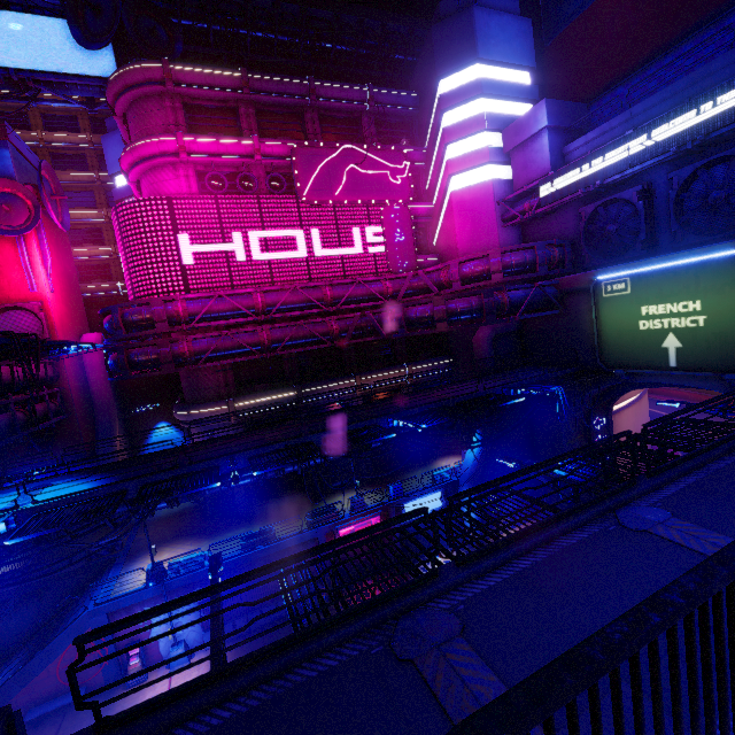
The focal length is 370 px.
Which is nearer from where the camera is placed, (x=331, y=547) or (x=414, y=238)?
(x=331, y=547)

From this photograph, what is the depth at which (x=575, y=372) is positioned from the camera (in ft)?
78.2

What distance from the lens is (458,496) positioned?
629 centimetres

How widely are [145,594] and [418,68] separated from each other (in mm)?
43388

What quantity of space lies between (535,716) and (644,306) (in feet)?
77.2

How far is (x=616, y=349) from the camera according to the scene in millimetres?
21406

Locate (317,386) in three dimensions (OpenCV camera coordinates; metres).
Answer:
(-4.01, 1.52, 29.53)

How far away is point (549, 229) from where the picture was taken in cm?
2806

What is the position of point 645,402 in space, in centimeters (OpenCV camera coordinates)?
(2617, 329, 3453)

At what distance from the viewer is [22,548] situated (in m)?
14.6

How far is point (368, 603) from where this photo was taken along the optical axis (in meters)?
5.73

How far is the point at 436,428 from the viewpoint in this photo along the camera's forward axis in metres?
22.2

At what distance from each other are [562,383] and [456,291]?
10.6 metres

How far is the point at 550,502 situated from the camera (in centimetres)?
2830

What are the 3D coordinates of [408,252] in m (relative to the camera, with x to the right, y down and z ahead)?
(3.48, -9.84, 31.34)

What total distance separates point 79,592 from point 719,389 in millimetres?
39592

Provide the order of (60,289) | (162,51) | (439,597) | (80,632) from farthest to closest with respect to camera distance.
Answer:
(60,289) → (162,51) → (80,632) → (439,597)

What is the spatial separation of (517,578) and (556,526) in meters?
1.58

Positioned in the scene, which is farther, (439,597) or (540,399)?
(540,399)

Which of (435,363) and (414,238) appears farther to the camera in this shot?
(435,363)

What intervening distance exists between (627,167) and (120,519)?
31364 mm

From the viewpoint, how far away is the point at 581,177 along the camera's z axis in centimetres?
2277

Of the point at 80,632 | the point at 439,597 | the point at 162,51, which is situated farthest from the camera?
the point at 162,51
